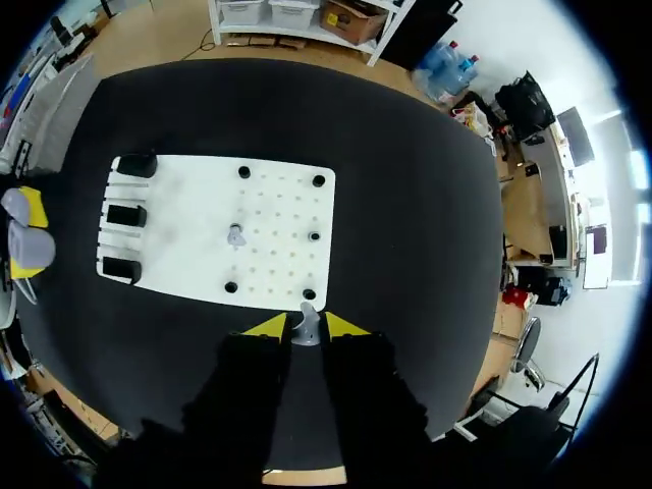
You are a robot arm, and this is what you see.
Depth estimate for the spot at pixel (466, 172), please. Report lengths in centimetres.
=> Looks like 29.3cm.
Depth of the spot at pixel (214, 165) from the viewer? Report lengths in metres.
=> Roughly 0.211m.
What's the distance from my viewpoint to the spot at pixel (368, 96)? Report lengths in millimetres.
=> Close to 263mm.
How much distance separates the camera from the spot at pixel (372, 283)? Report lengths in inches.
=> It's 9.5in away.
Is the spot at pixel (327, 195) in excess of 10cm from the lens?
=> yes
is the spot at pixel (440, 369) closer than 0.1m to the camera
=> no
